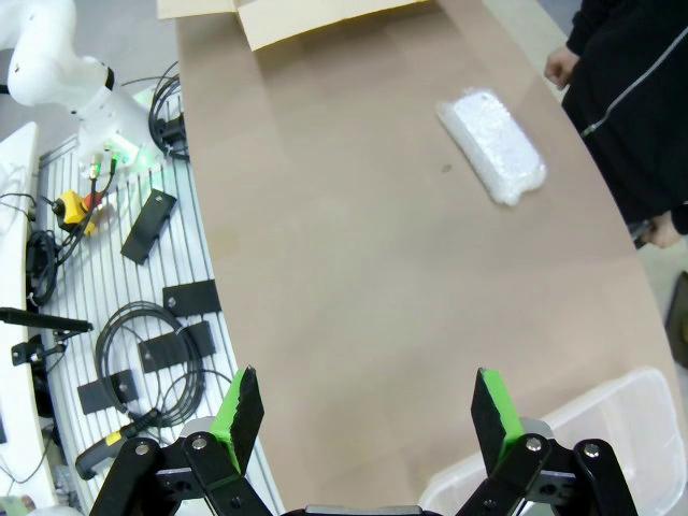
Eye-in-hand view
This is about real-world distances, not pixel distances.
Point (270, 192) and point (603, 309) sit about 501 millimetres from each other.
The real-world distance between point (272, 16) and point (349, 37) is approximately 160 millimetres.
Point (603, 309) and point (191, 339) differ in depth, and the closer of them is point (603, 309).
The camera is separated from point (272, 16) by 497 millimetres.
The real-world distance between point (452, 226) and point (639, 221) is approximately 464 millimetres.
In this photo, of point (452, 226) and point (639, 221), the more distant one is point (639, 221).
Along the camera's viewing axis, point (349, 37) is 602 millimetres out.
